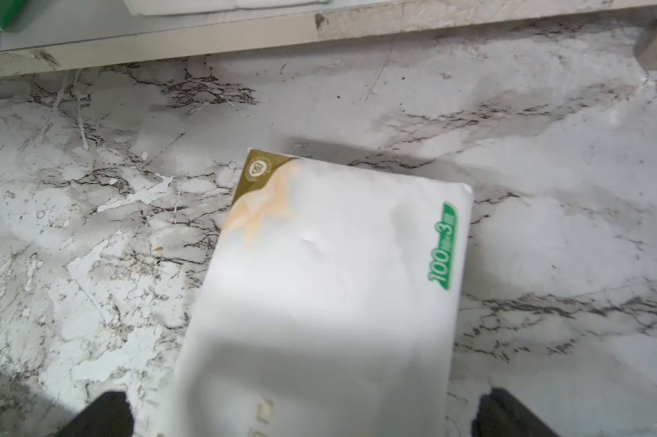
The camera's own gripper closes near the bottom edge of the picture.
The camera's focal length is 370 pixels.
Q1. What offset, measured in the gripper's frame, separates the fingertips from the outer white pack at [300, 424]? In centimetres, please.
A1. Left 0.1 cm; down 1.2 cm; forward 0.6 cm

